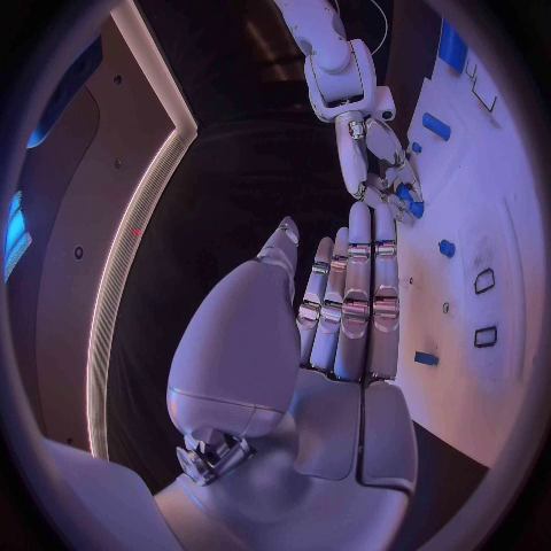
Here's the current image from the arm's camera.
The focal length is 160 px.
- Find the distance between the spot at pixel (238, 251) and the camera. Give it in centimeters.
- 72.8 centimeters.
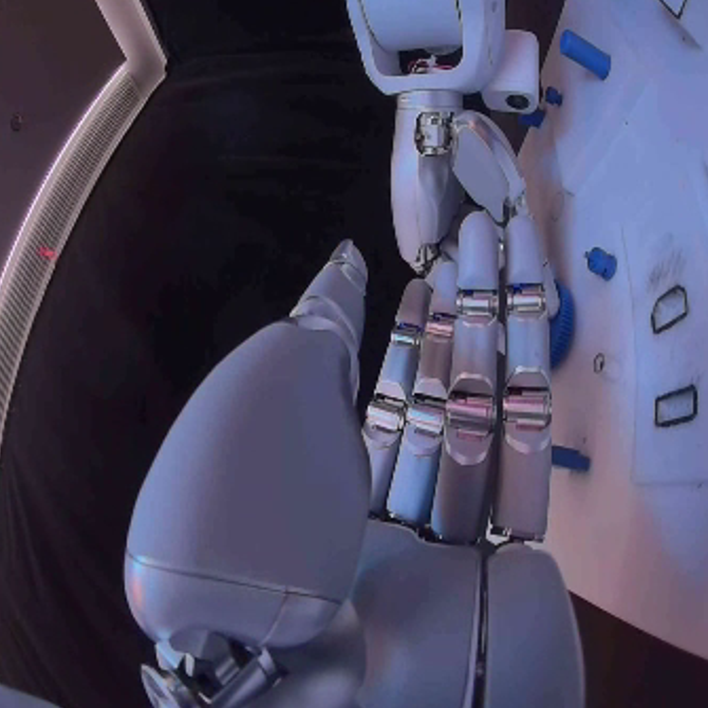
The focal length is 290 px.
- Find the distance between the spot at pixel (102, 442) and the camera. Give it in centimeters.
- 62.2 centimeters.
